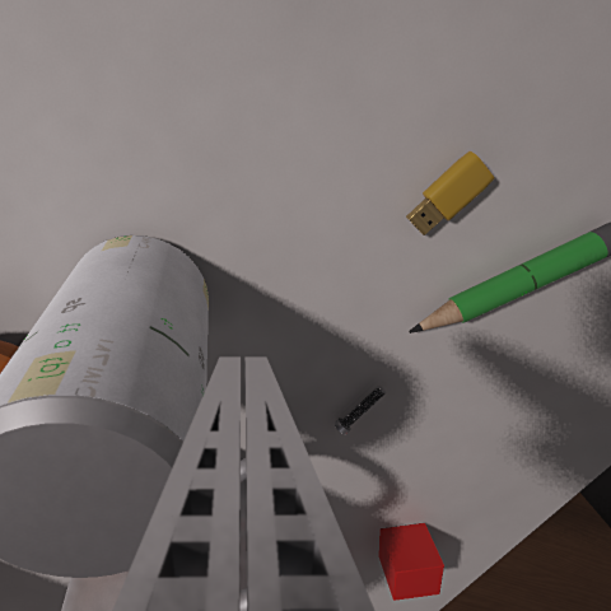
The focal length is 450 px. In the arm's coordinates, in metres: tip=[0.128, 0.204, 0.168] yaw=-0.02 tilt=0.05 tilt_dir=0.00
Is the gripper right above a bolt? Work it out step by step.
Bolt: at (358, 411)
Spot straight below the gripper: (227, 205)
Gap right in the image ~ 0.073 m
Gap up in the image ~ -0.119 m
Image right, in the arm's axes = (cos(yaw), sin(yaw)) = (cos(-0.02), sin(-0.02)) = (1.000, -0.020)
Image up, in the arm's axes = (-sin(yaw), cos(yaw)) = (0.020, 1.000)
Move = gap right * image right + gap up * image up = 0.073 * (1.000, -0.020) + (-0.119) * (0.020, 1.000) = (0.071, -0.120) m
Target = tip + move = (0.128, 0.204) + (0.071, -0.120) = (0.199, 0.084) m
Length of the move = sqrt(0.071**2 + (-0.120)**2) = 0.139 m
Lined up (within 0.02 m)? 0.139 >= 0.02, so no
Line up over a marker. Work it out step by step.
Marker: at (528, 276)
Spot straight below the gripper: (227, 205)
Gap right in the image ~ 0.145 m
Gap up in the image ~ -0.032 m
Image right, in the arm's axes = (cos(yaw), sin(yaw)) = (cos(-0.02), sin(-0.02)) = (1.000, -0.020)
Image up, in the arm's axes = (-sin(yaw), cos(yaw)) = (0.020, 1.000)
Move = gap right * image right + gap up * image up = 0.145 * (1.000, -0.020) + (-0.032) * (0.020, 1.000) = (0.144, -0.035) m
Target = tip + move = (0.128, 0.204) + (0.144, -0.035) = (0.272, 0.169) m
Length of the move = sqrt(0.144**2 + (-0.035)**2) = 0.148 m
Already lined up (within 0.02 m)? 0.148 >= 0.02, so no
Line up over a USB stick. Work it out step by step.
USB stick: at (451, 192)
Spot straight below the gripper: (227, 205)
Gap right in the image ~ 0.099 m
Gap up in the image ~ 0.008 m
Image right, in the arm's axes = (cos(yaw), sin(yaw)) = (cos(-0.02), sin(-0.02)) = (1.000, -0.020)
Image up, in the arm's axes = (-sin(yaw), cos(yaw)) = (0.020, 1.000)
Move = gap right * image right + gap up * image up = 0.099 * (1.000, -0.020) + 0.008 * (0.020, 1.000) = (0.099, 0.006) m
Target = tip + move = (0.128, 0.204) + (0.099, 0.006) = (0.227, 0.210) m
Length of the move = sqrt(0.099**2 + 0.006**2) = 0.099 m
Already lined up (within 0.02 m)? 0.099 >= 0.02, so no
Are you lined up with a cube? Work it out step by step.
Cube: at (410, 561)
Spot straight below the gripper: (227, 205)
Gap right in the image ~ 0.117 m
Gap up in the image ~ -0.231 m
Image right, in the arm's axes = (cos(yaw), sin(yaw)) = (cos(-0.02), sin(-0.02)) = (1.000, -0.020)
Image up, in the arm's axes = (-sin(yaw), cos(yaw)) = (0.020, 1.000)
Move = gap right * image right + gap up * image up = 0.117 * (1.000, -0.020) + (-0.231) * (0.020, 1.000) = (0.112, -0.233) m
Target = tip + move = (0.128, 0.204) + (0.112, -0.233) = (0.240, -0.029) m
Length of the move = sqrt(0.112**2 + (-0.233)**2) = 0.259 m
Lined up (within 0.02 m)? 0.259 >= 0.02, so no
